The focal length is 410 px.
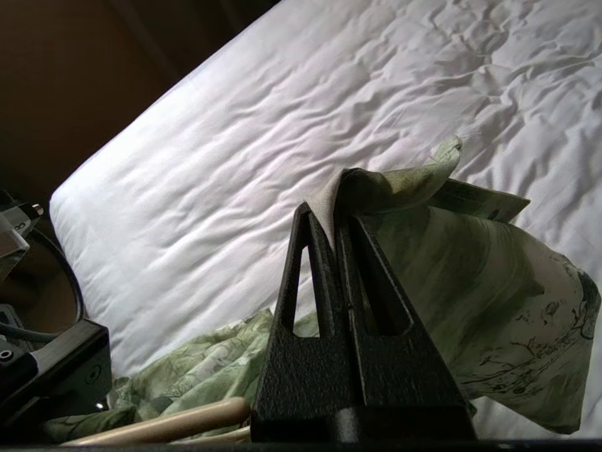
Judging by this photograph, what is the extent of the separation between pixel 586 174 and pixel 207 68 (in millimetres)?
692

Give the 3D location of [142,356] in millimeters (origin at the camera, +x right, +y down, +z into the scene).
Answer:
(-223, 182, 561)

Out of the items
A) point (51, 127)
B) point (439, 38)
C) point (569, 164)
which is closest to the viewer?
point (569, 164)

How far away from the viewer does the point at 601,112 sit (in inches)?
20.86

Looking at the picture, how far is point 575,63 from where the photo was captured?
0.58 meters

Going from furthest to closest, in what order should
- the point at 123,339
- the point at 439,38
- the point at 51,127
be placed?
the point at 51,127
the point at 439,38
the point at 123,339

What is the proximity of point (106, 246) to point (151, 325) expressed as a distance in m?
0.19

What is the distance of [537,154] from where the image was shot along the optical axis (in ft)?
1.74

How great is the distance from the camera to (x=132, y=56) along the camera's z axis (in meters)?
1.53

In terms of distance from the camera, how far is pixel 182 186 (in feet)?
2.28

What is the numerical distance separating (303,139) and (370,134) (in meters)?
0.11

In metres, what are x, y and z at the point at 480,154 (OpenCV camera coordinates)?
(0.246, -0.098, 0.556)

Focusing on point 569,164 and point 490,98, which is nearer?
point 569,164

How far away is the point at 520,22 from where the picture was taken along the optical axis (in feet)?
2.11

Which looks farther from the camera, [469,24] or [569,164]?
[469,24]

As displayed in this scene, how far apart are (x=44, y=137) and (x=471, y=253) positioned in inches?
66.05

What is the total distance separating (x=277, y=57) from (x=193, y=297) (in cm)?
48.1

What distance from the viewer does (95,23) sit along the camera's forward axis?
4.584 ft

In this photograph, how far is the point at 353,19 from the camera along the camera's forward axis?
755mm

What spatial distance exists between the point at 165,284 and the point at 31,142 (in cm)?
120.0

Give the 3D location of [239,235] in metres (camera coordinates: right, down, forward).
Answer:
(-0.094, 0.015, 0.609)

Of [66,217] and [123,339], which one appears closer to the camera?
[123,339]

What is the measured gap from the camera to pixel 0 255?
0.15m
